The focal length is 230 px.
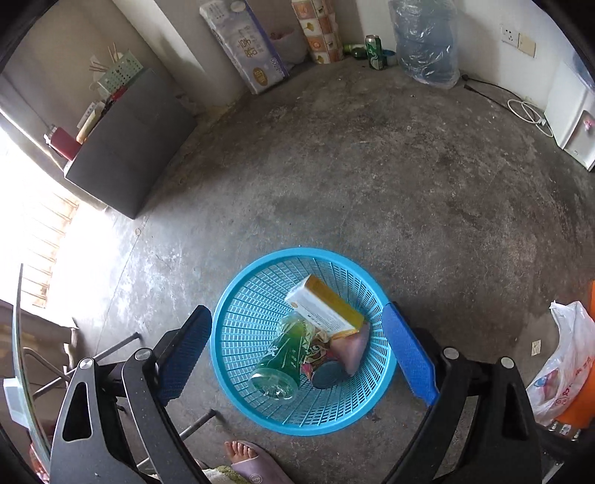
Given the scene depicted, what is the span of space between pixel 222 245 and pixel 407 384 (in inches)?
22.32

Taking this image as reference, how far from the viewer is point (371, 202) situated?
518 mm

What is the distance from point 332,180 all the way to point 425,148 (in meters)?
0.290

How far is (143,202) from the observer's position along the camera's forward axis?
2.766 feet

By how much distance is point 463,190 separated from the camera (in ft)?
1.476

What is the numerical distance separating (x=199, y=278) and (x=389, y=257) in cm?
49.2

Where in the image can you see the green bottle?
(285, 359)

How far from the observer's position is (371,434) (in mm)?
338

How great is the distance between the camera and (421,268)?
0.431 meters

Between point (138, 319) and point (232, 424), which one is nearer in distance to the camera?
point (232, 424)

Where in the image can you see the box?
(325, 311)

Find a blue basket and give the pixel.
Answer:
[238, 317]

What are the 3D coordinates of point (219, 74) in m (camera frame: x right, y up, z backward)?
(-0.332, 0.754, -0.755)

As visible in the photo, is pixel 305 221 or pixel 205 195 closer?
pixel 305 221

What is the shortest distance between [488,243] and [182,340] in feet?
1.920

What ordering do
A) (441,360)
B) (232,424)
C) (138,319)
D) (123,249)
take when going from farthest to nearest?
(123,249) → (138,319) → (232,424) → (441,360)

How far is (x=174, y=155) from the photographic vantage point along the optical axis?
88.6 cm

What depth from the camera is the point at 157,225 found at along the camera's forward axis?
74.6 centimetres

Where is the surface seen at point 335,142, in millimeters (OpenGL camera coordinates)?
(121, 305, -618)

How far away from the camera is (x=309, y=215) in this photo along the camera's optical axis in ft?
1.828
